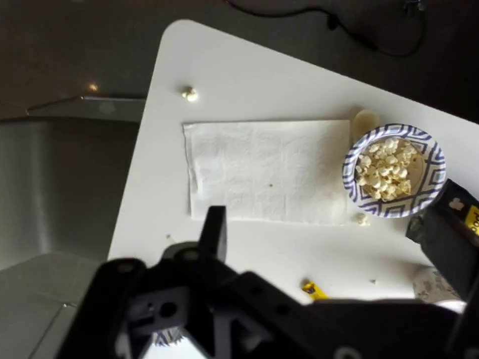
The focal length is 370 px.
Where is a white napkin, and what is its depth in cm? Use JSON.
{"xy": [264, 165], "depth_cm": 62.3}
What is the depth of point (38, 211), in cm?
108.7
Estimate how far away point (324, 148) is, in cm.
59.4
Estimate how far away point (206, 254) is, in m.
0.117
